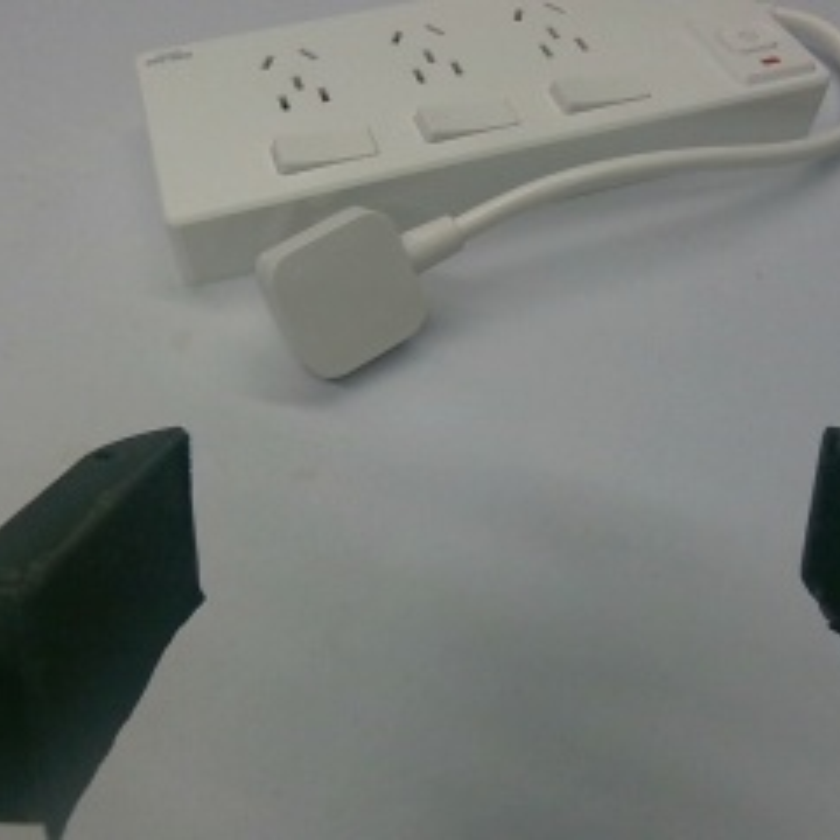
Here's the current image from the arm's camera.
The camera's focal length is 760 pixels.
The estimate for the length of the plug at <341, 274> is 5.4cm.
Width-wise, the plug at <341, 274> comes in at 3.7cm.
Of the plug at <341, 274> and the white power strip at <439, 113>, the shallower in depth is the plug.
